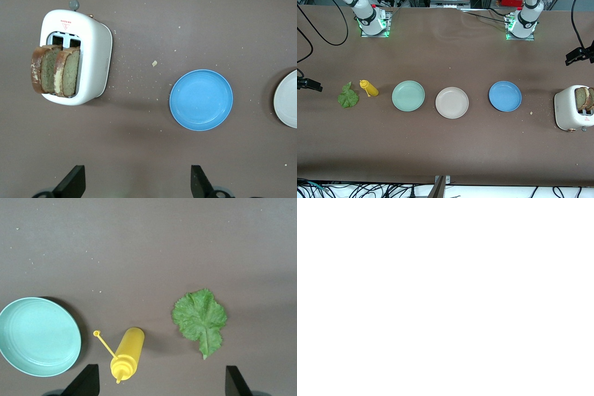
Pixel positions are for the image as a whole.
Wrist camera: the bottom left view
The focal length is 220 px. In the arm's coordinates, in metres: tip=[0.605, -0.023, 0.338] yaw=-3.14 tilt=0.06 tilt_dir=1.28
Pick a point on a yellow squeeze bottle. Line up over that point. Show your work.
Yellow squeeze bottle: pixel (127, 352)
Spot straight below the gripper: (175, 291)
Gap right in the picture ≈ -0.086 m
Gap up in the picture ≈ -0.092 m
Picture right, in the arm's axes = (cos(yaw), sin(yaw)) = (cos(-3.14), sin(-3.14)) = (-1.000, -0.002)
Picture up, in the arm's axes = (-sin(yaw), cos(yaw)) = (0.002, -1.000)
Move = gap right * picture right + gap up * picture up = -0.086 * (-1.000, -0.002) + (-0.092) * (0.002, -1.000) = (0.086, 0.092) m
New position = tip + move = (0.605, -0.023) + (0.086, 0.092) = (0.691, 0.069) m
Length of the move = sqrt(0.086^2 + 0.092^2) = 0.126 m
Already lined up (within 0.02 m)? 0.126 >= 0.02, so no
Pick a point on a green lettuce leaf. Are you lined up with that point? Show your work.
Green lettuce leaf: pixel (201, 316)
Spot straight below the gripper: (175, 291)
Gap right in the picture ≈ 0.060 m
Gap up in the picture ≈ -0.055 m
Picture right, in the arm's axes = (cos(yaw), sin(yaw)) = (cos(-3.14), sin(-3.14)) = (-1.000, -0.002)
Picture up, in the arm's axes = (-sin(yaw), cos(yaw)) = (0.002, -1.000)
Move = gap right * picture right + gap up * picture up = 0.060 * (-1.000, -0.002) + (-0.055) * (0.002, -1.000) = (-0.060, 0.055) m
New position = tip + move = (0.605, -0.023) + (-0.060, 0.055) = (0.545, 0.032) m
Length of the move = sqrt((-0.060)^2 + 0.055^2) = 0.081 m
Lined up (within 0.02 m)? 0.081 >= 0.02, so no
